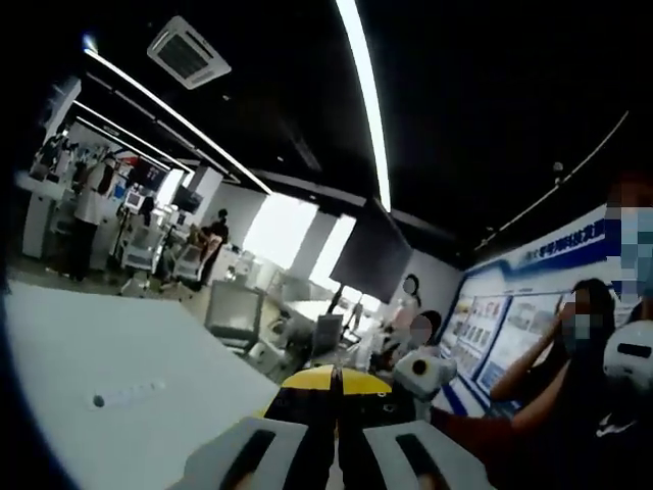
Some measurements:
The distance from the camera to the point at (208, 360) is 69cm.
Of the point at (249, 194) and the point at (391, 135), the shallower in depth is the point at (391, 135).
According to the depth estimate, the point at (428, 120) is 169cm from the camera.
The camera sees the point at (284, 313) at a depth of 236cm.
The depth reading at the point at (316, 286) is 455cm.
